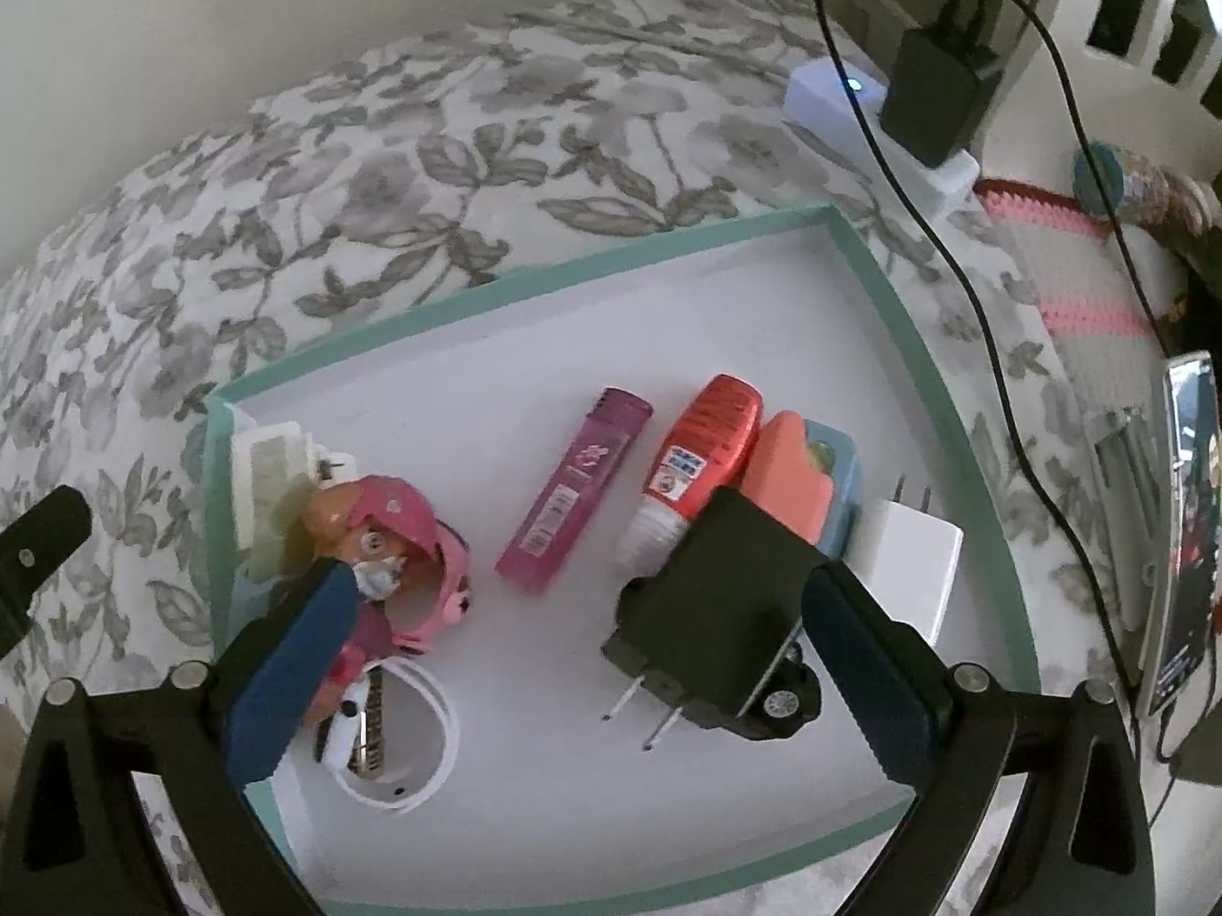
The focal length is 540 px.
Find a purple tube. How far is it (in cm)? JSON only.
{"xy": [572, 492], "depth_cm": 17.9}
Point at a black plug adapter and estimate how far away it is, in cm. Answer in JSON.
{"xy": [944, 80], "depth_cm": 15.5}
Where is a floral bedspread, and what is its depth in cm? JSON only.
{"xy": [451, 159], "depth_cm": 26.5}
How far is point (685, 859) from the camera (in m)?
0.132
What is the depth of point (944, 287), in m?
0.202
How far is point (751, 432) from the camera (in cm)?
17.2
